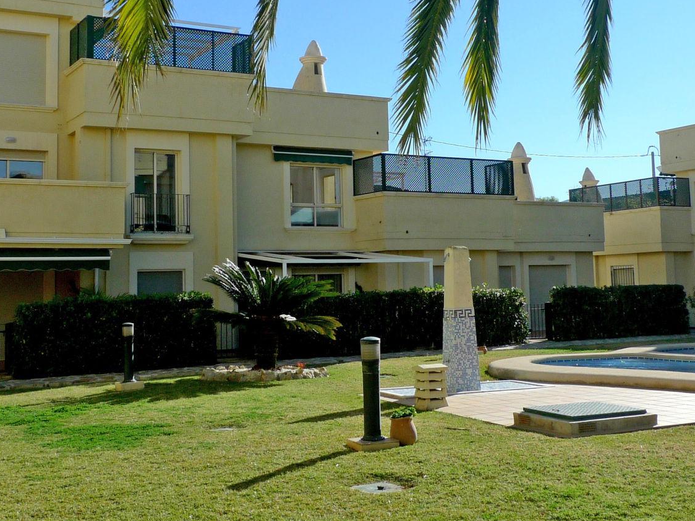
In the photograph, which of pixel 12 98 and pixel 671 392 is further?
pixel 12 98

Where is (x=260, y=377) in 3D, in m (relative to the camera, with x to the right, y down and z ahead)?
(-1.65, 2.18, 17.60)

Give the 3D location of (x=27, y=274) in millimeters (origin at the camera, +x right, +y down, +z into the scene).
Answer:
(-8401, 353, 24326)

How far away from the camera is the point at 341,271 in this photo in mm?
28997

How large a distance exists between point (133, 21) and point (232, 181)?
20354 mm

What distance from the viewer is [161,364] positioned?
20.4 meters

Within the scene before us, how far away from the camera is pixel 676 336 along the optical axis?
90.0 feet

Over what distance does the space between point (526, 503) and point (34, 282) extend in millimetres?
19633

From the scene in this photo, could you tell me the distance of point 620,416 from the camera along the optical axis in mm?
10716

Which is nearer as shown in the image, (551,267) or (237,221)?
(237,221)

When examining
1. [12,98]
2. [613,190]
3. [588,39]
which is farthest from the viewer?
[613,190]

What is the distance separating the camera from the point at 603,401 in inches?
491

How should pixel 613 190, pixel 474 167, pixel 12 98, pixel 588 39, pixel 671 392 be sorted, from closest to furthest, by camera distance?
pixel 588 39, pixel 671 392, pixel 12 98, pixel 474 167, pixel 613 190

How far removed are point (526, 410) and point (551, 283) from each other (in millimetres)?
22539

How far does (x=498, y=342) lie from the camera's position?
84.9ft

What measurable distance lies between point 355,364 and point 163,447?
10087mm

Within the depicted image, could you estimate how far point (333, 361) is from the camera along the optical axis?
2110 cm

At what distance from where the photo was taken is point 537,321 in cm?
3211

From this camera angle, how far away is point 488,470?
8.59 m

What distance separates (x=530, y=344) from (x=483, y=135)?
18.5 metres

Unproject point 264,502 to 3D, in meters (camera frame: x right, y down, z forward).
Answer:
(-0.67, 1.95, 7.64)

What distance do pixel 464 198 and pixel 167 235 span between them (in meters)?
9.97

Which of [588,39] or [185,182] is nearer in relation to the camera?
[588,39]
